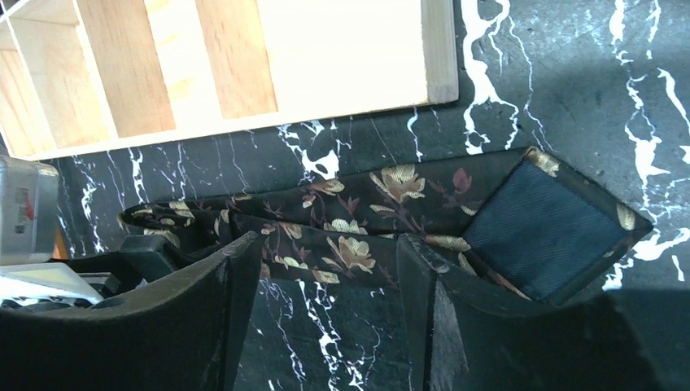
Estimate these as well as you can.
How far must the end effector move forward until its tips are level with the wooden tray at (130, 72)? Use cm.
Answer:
14.8
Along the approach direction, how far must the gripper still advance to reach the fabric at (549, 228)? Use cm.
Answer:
0.9
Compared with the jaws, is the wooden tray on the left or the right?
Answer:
left
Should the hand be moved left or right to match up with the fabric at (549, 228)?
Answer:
right
